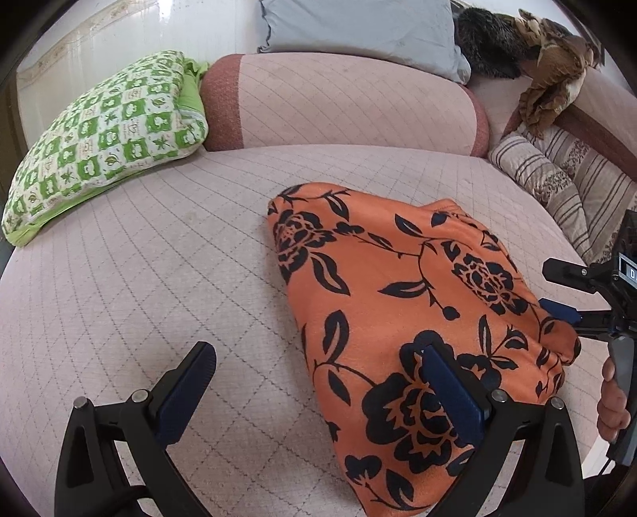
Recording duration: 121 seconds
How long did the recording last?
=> The recording lasted 121 seconds.
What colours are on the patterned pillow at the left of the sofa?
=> The pillow is green and white.
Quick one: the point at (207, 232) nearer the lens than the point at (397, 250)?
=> No.
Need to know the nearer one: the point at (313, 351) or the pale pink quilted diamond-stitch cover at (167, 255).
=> The point at (313, 351).
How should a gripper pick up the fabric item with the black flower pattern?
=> Pinch a raised fold of the fabric gently and lift it slowly so that it doesn't slip.
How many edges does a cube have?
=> Twelve edges
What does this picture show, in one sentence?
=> A wide-angle view of a pale quilted sofa with several cushions and an orange floral-patterned cloth lying on it, with black grippers in the foreground and a hand holding a device at the right.
